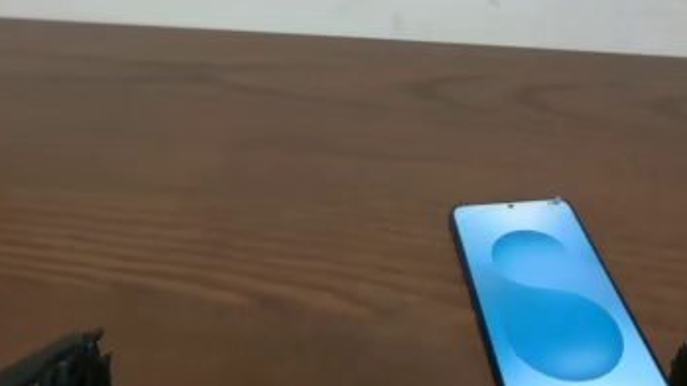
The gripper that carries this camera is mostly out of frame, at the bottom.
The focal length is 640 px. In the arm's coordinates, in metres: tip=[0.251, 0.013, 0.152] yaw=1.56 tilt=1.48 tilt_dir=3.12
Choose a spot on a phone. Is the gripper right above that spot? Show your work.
Phone: at (575, 369)
Spot straight below the gripper: below the image
Offset right in the image ≈ 0.088 m
Offset up in the image ≈ 0.130 m
Image right, in the arm's axes = (cos(yaw), sin(yaw)) = (cos(1.56), sin(1.56)) = (0.011, 1.000)
Image up, in the arm's axes = (-sin(yaw), cos(yaw)) = (-1.000, 0.011)
Move = offset right × image right + offset up × image up = 0.088 × (0.011, 1.000) + 0.130 × (-1.000, 0.011) = (-0.129, 0.089) m
Target = tip + move = (0.251, 0.013) + (-0.129, 0.089) = (0.122, 0.102) m
Length of the move = √((-0.129)² + 0.089²) = 0.157 m
Lined up (within 0.02 m)? 0.157 ≥ 0.02, so no
